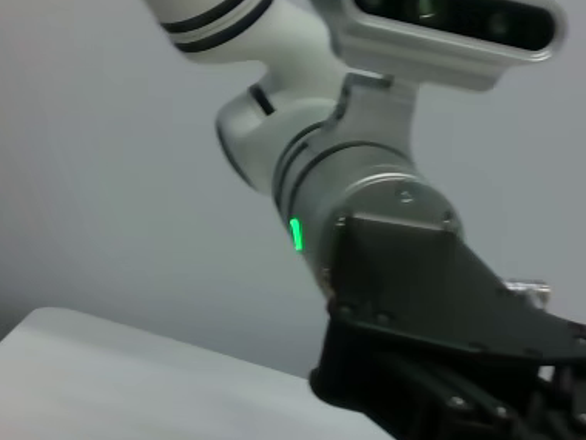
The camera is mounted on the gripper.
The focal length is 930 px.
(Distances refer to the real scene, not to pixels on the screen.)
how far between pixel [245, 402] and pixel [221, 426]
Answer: About 57 mm.
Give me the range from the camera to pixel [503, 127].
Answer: About 777 mm.
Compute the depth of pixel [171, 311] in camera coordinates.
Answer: About 786 mm.
